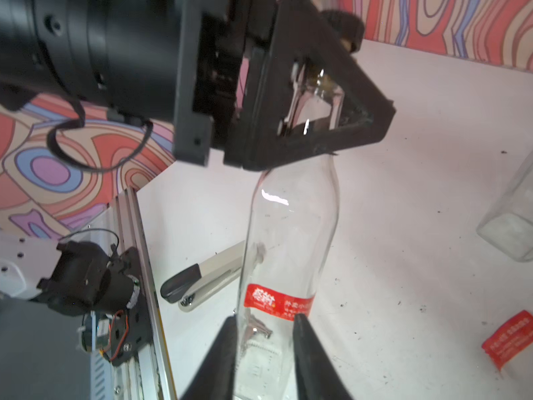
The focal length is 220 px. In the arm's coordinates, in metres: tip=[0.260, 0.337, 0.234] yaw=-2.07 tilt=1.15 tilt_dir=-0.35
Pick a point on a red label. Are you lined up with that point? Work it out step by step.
Red label: pixel (523, 328)
Where the gripper would land if lowered straight down: (330, 365)
Gap right in the image ≈ 0.192 m
Gap up in the image ≈ 0.025 m
Image right, in the arm's axes = (cos(yaw), sin(yaw)) = (cos(-2.07), sin(-2.07)) = (-0.479, -0.878)
Image up, in the arm's axes = (-sin(yaw), cos(yaw)) = (0.878, -0.479)
Move = gap right * image right + gap up * image up = 0.192 * (-0.479, -0.878) + 0.025 * (0.878, -0.479) = (-0.070, -0.181) m
Goal = tip + move = (0.260, 0.337) + (-0.070, -0.181) = (0.190, 0.156) m
Distance to move = sqrt((-0.070)^2 + (-0.181)^2) = 0.194 m
Lined up (within 0.02 m)? 0.194 >= 0.02, so no
